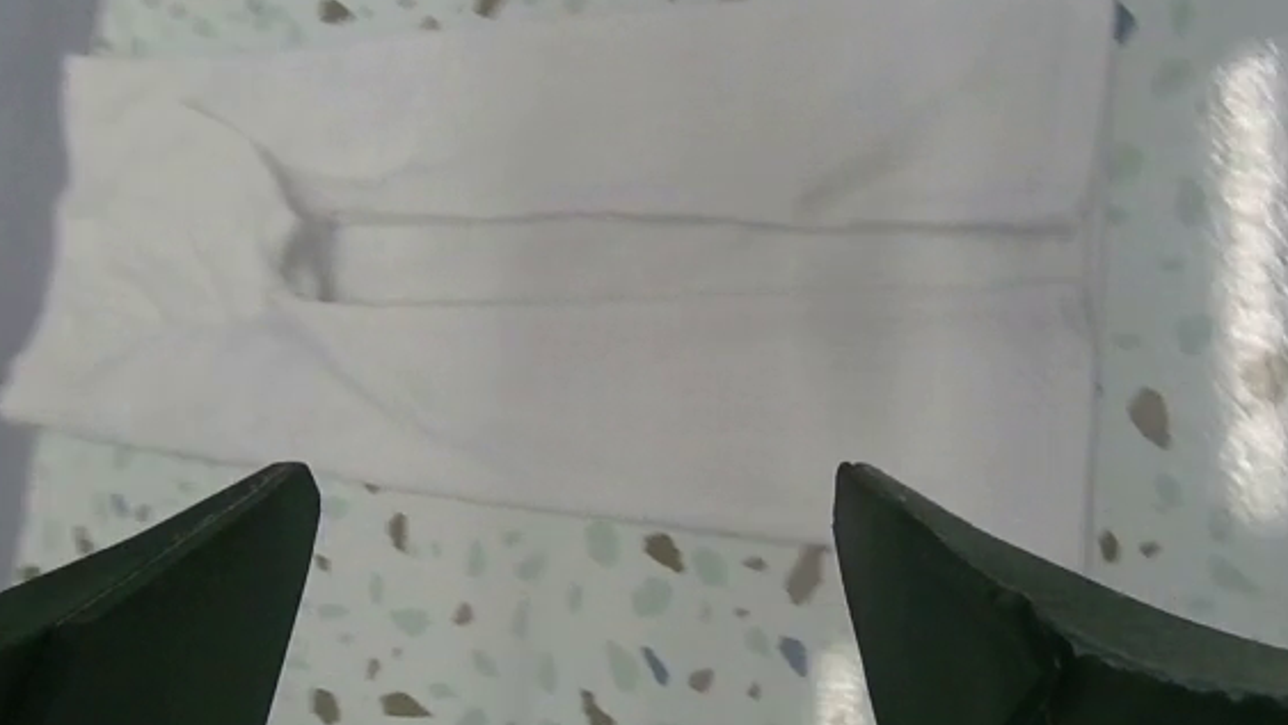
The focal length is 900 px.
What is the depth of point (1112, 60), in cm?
33.1
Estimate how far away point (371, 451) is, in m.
0.434
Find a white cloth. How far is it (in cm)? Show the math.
Location: (660, 266)
Edge pixels: (540, 505), (570, 24)
Span in the image = √((570 − 540)² + (505 − 24)²) = 482 px
Real span ≈ 22.8 cm
Distance from the camera = focal length × real span ÷ span in the image = 900 × 22.8 ÷ 482 = 42.6 cm
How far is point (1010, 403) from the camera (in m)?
0.326
